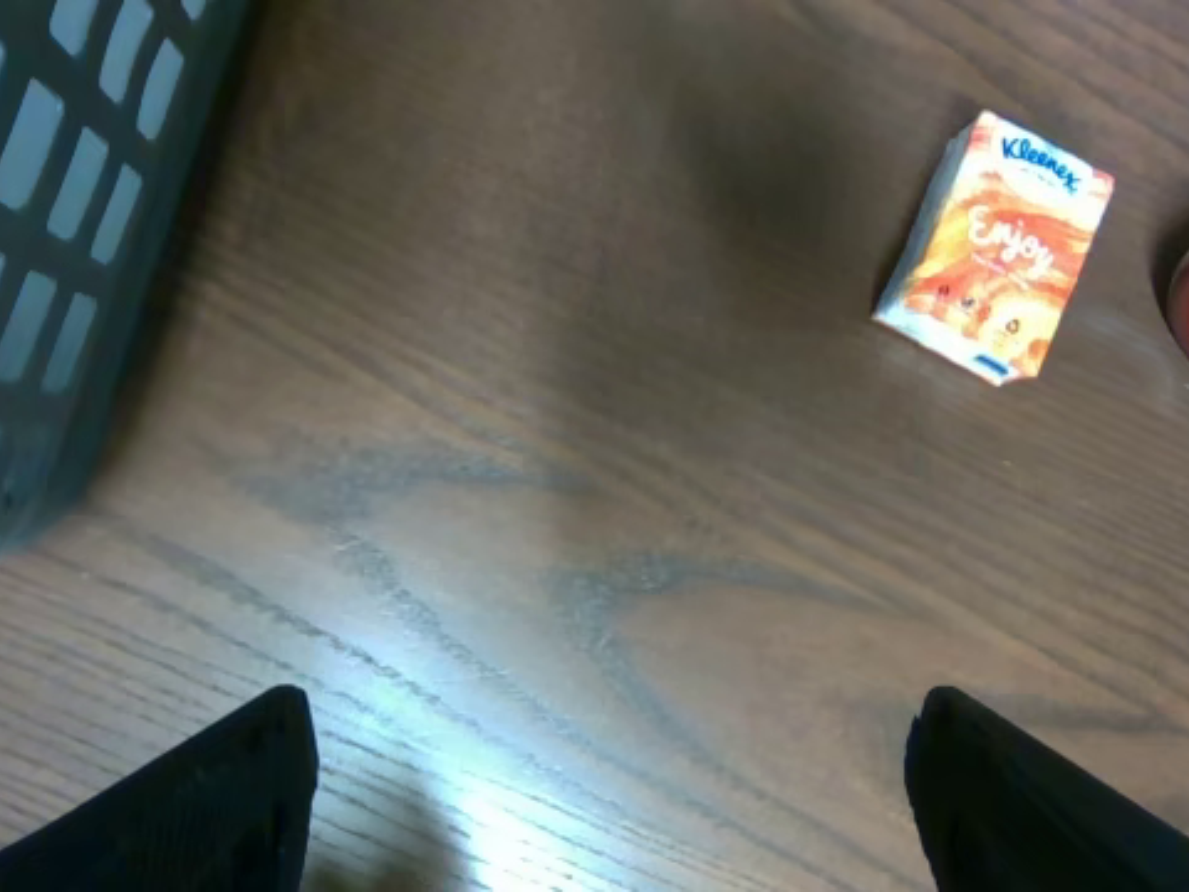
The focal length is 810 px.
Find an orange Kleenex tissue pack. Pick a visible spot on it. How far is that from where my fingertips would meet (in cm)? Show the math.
Where the fingertips would meet: at (599, 733), depth ≈ 9.5 cm
Orange Kleenex tissue pack: at (974, 301), depth ≈ 25.0 cm
Ahead = object depth - fingertip depth = 25.0 - 9.5 = 15.5 cm
Right of the fingertips ≈ 11.5 cm
Down from the fingertips ≈ -8.0 cm
Distance = √(ahead² + right² + down²) = √(15.5² + 11.5² + (-8.0)²) = 20.9 cm
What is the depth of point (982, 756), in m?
0.08
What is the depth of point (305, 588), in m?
0.26
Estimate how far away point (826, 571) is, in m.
0.27
